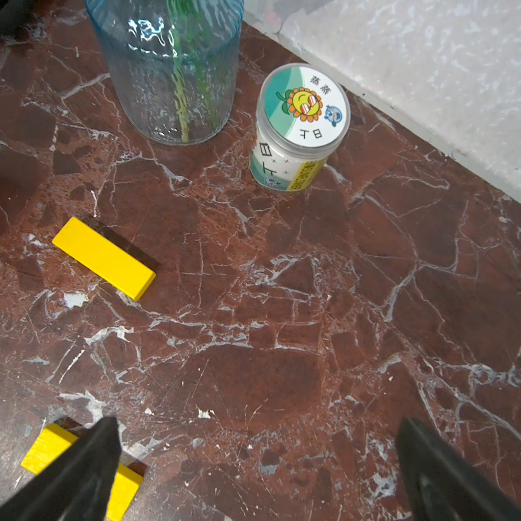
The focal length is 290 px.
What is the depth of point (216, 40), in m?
0.23
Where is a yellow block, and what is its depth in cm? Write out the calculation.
Pixel: (111, 263)
Endpoints: (62, 229), (146, 287)
Apparent span = √((146 - 62)² + (287 - 229)²) = 102 px
True span ≈ 9.3 cm
Distance = focal length × true span / apparent span = 290 × 9.3 / 102 = 26.4 cm
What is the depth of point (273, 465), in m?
0.28
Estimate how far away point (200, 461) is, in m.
0.27
